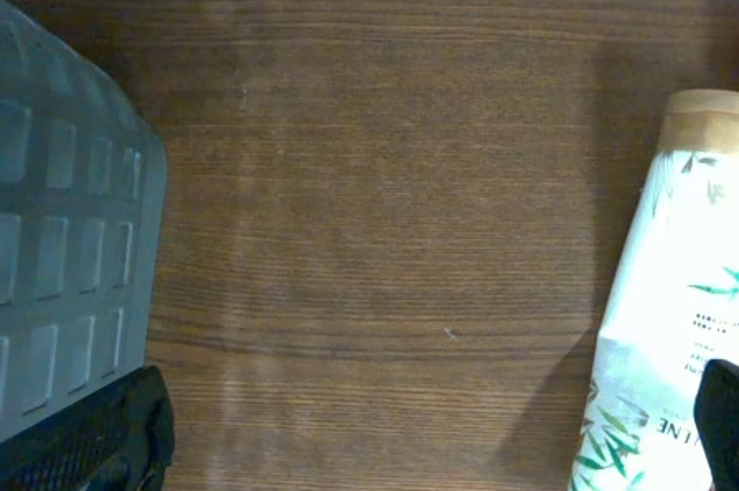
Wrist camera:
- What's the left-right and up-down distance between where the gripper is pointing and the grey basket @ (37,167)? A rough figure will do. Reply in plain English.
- Move 5 in left and 0 in up.
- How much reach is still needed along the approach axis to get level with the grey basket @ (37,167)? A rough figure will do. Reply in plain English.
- Roughly 3 in ahead of the tips.
